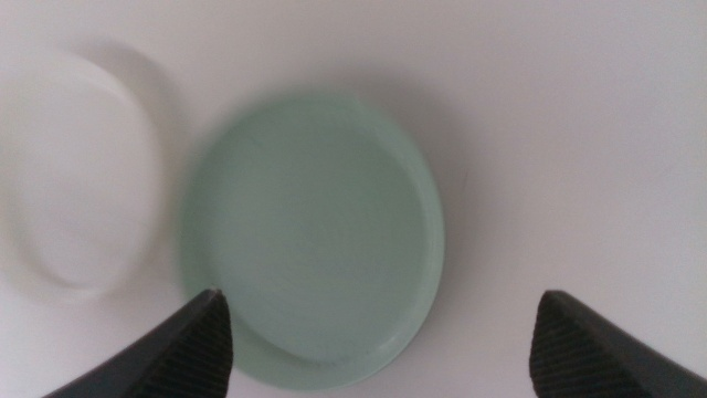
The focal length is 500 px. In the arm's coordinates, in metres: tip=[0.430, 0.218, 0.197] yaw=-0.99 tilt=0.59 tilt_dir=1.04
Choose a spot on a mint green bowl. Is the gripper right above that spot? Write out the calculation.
Mint green bowl: at (313, 226)
Spot straight below the gripper: (455, 307)
Gap right in the picture: about -0.088 m
Gap up in the picture: about 0.050 m
Picture right, in the arm's axes = (cos(yaw), sin(yaw)) = (cos(-0.99), sin(-0.99)) = (0.549, -0.836)
Picture up, in the arm's axes = (-sin(yaw), cos(yaw)) = (0.836, 0.549)
Move = gap right * picture right + gap up * picture up = -0.088 * (0.549, -0.836) + 0.050 * (0.836, 0.549) = (-0.007, 0.101) m
New position = tip + move = (0.430, 0.218) + (-0.007, 0.101) = (0.423, 0.319) m
Distance to move = sqrt((-0.007)^2 + 0.101^2) = 0.101 m
Lined up (within 0.02 m)? 0.101 >= 0.02, so no
